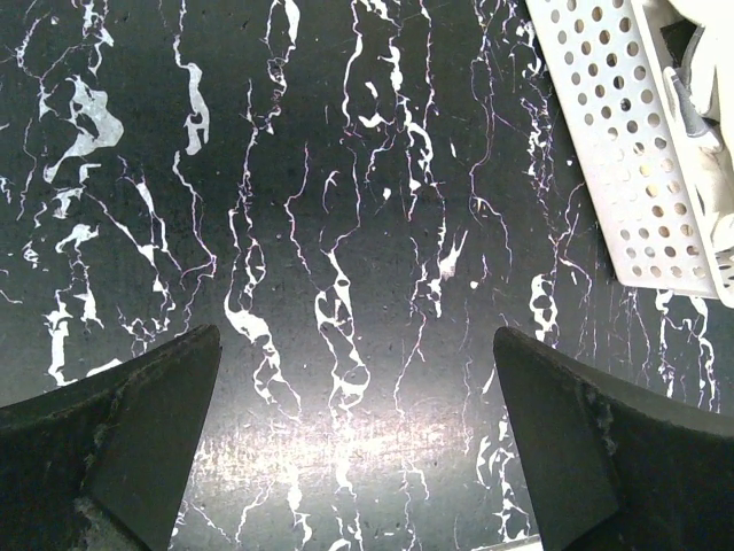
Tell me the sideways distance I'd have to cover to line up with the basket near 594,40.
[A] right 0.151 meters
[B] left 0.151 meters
[A] right 0.151 meters

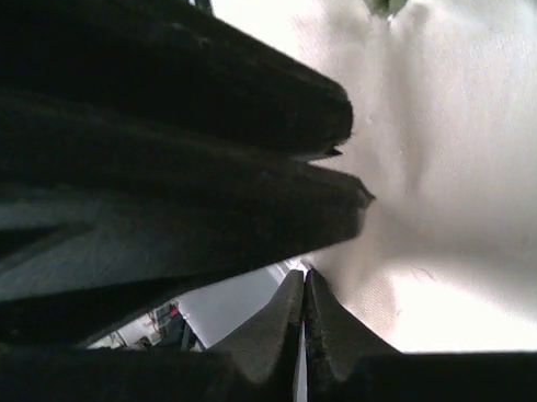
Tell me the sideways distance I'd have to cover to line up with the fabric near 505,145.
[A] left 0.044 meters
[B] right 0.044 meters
[B] right 0.044 meters

